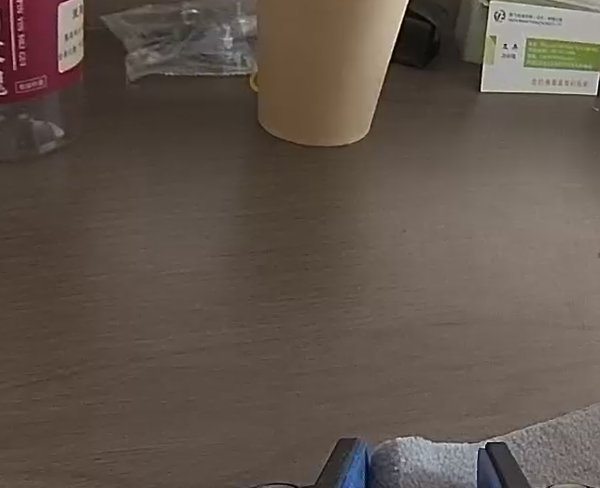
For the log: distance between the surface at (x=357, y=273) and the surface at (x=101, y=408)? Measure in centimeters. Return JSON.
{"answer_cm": 10.1}
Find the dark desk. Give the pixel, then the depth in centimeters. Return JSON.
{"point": [150, 290], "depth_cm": 22.7}
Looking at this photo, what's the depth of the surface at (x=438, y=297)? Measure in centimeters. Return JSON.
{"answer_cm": 23.7}
